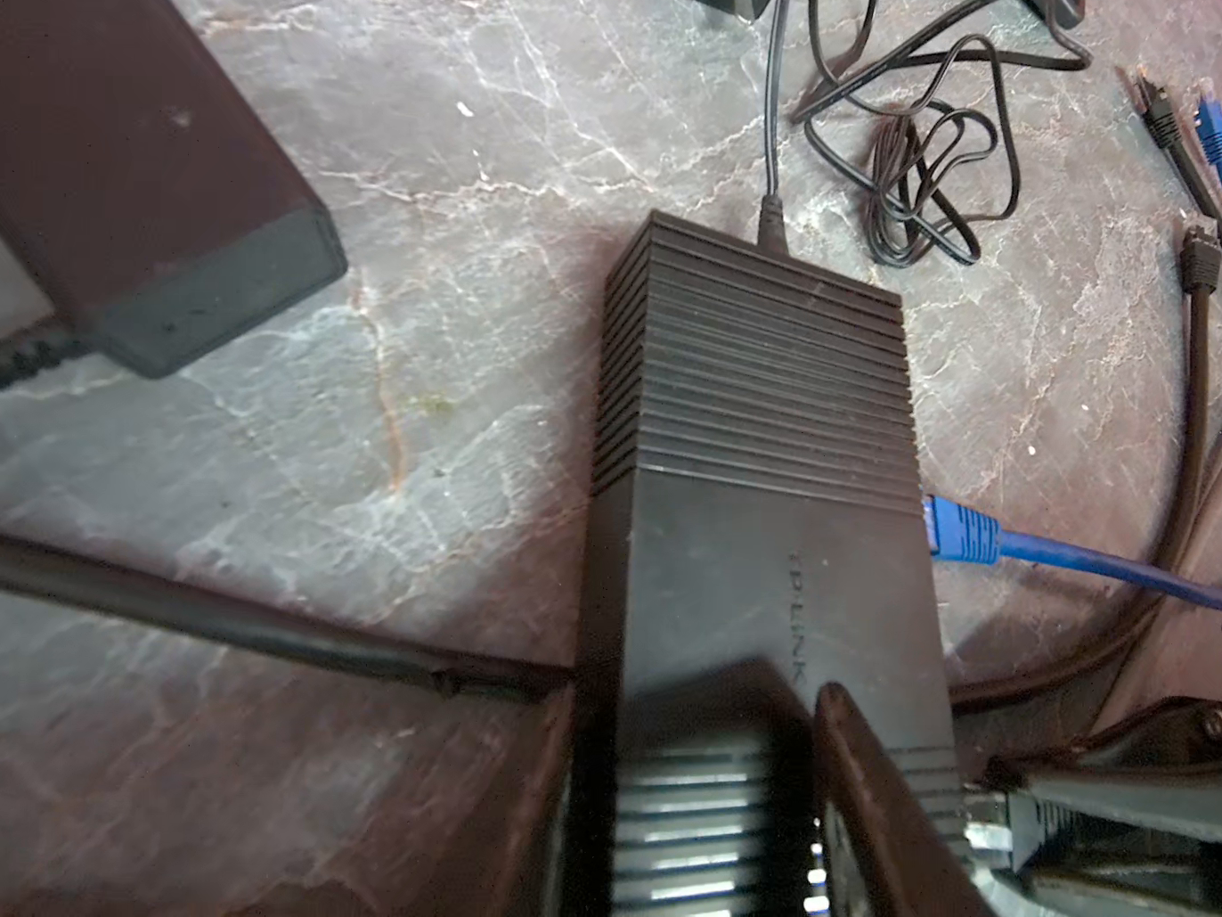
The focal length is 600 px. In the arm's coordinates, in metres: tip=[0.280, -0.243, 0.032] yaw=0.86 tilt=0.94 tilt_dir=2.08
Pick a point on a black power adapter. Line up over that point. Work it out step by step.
Black power adapter: at (41, 64)
Where the gripper would land: (691, 726)
Error right in the picture ≈ -0.100 m
Error up in the picture ≈ 0.080 m
Picture right, in the arm's axes = (cos(yaw), sin(yaw)) = (cos(0.86), sin(0.86)) = (0.652, 0.758)
Picture up, in the arm's axes = (-sin(yaw), cos(yaw)) = (-0.758, 0.652)
Move = error right × picture right + error up × picture up = -0.100 × (0.652, 0.758) + 0.080 × (-0.758, 0.652) = (-0.126, -0.024) m
Target = tip + move = (0.280, -0.243) + (-0.126, -0.024) = (0.154, -0.267) m
Distance to move = √((-0.126)² + (-0.024)²) = 0.128 m
Lined up before moving (within 0.02 m)? 0.128 ≥ 0.02, so no
